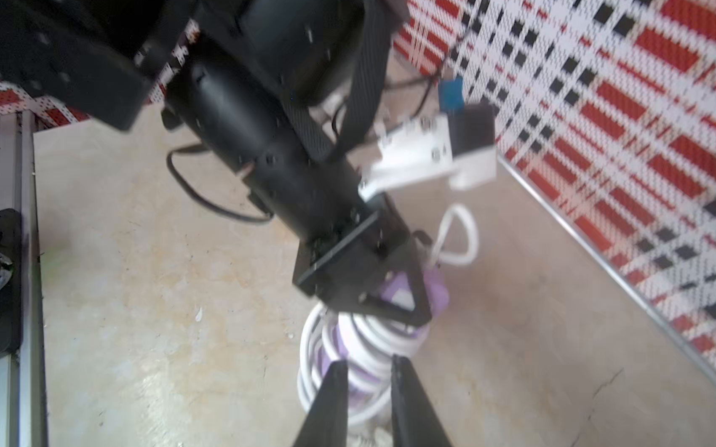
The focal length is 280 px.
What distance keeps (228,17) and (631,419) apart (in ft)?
1.789

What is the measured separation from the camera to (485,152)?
17.2 centimetres

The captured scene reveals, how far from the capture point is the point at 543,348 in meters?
0.378

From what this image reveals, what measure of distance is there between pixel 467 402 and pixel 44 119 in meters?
0.822

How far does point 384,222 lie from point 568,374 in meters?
0.385

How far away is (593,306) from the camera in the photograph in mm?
414

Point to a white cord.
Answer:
[370,337]

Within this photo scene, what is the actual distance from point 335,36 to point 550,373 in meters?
0.440

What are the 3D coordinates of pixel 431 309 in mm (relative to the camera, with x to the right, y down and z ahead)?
(54, 59, 208)

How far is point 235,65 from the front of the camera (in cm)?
13.6

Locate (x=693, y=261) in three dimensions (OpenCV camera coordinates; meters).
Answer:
(0.478, 0.050, 0.387)

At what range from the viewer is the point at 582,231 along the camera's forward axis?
50.7 centimetres

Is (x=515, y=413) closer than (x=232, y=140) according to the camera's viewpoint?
No

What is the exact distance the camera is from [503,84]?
53.7 centimetres

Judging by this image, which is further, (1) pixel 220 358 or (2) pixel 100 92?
(1) pixel 220 358

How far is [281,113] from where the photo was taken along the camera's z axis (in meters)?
0.147

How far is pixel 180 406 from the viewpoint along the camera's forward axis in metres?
0.319
